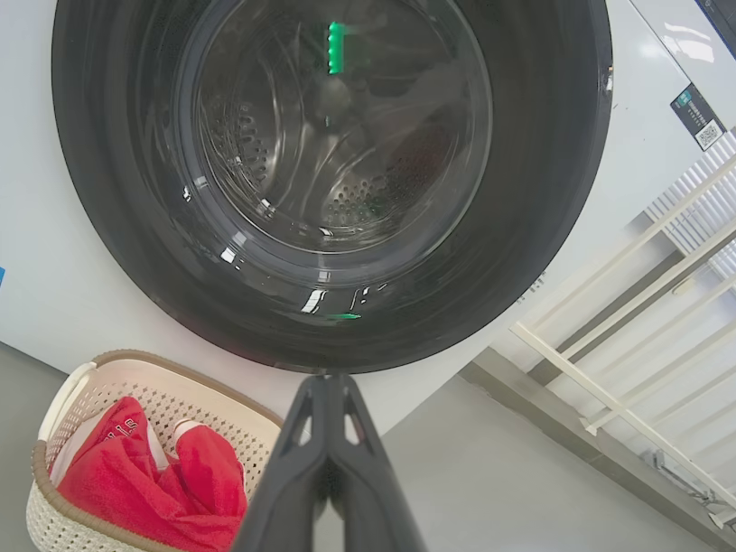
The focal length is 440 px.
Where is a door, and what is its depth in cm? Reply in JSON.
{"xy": [328, 180], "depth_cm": 47.3}
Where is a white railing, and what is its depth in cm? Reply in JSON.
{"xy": [697, 360], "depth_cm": 153.8}
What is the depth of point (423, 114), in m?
0.41
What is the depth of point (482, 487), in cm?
107.6
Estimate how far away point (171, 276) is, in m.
0.45
